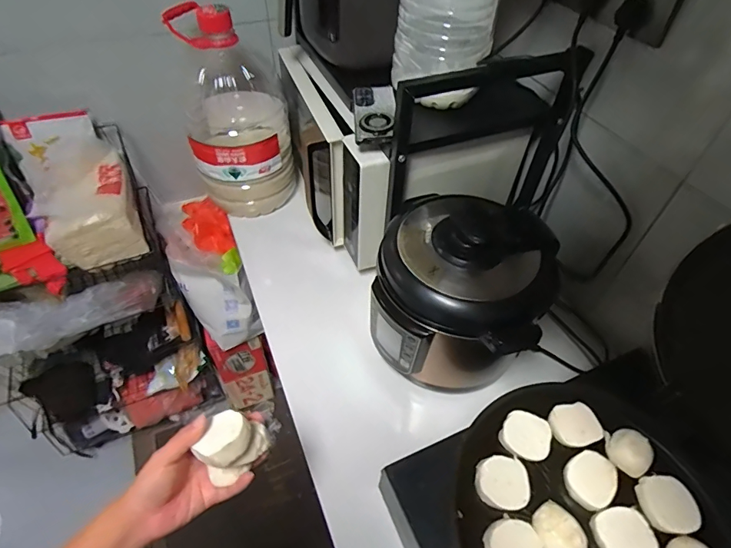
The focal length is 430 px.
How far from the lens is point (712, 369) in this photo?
1.814 ft

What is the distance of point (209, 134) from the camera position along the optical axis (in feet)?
3.466

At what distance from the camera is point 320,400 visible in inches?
32.93

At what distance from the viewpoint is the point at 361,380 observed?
861 millimetres

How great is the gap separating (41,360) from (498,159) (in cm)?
130.8

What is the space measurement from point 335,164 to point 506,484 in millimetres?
571

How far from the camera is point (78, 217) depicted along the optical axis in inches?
32.12

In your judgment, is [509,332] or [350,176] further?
[350,176]

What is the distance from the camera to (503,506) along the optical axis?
516 mm

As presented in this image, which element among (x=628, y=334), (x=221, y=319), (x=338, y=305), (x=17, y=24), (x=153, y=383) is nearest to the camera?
(x=17, y=24)

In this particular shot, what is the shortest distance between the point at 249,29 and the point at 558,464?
40.17 inches

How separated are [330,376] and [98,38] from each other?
2.425 ft

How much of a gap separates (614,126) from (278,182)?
2.221 feet

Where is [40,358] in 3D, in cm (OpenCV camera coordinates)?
(-91.2, 23.7, 119.4)

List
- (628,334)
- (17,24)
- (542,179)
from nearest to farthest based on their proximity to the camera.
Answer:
(17,24)
(628,334)
(542,179)

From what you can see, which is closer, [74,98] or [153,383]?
[74,98]

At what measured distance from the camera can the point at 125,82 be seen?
0.875m

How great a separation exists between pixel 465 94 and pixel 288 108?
399mm

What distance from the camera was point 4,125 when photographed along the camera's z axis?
0.849 metres

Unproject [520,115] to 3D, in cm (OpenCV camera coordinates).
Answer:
(28.4, -29.1, 78.7)

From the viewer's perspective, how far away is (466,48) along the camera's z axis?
0.681 m

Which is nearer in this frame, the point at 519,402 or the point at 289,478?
the point at 519,402

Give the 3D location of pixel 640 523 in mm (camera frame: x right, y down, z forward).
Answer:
(313, 284, 496)
